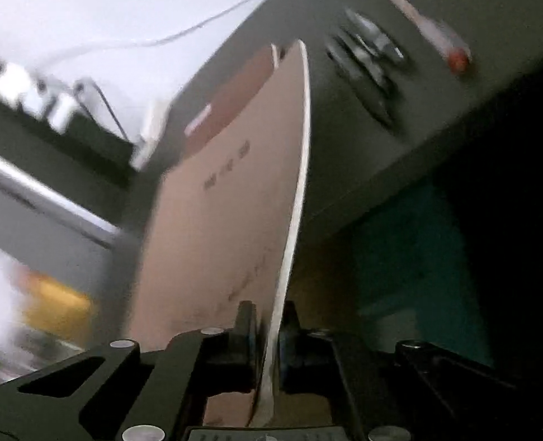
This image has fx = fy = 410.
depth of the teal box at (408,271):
28.8 centimetres.
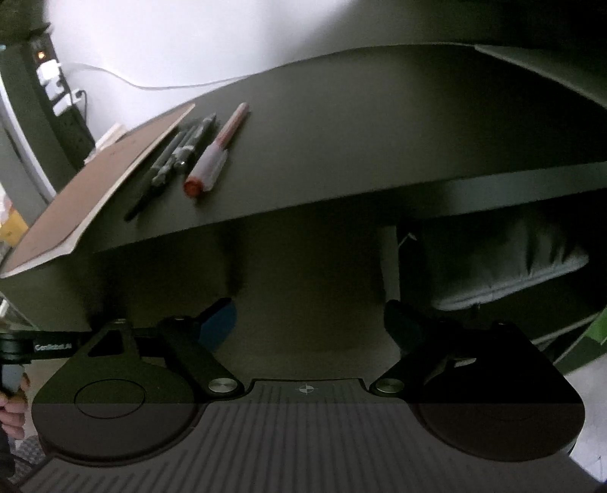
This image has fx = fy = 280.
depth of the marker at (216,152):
15.9 centimetres.
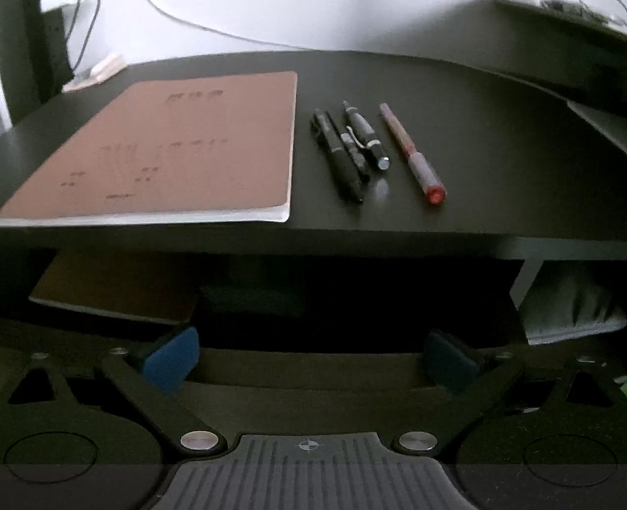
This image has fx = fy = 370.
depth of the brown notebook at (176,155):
22.1 centimetres.
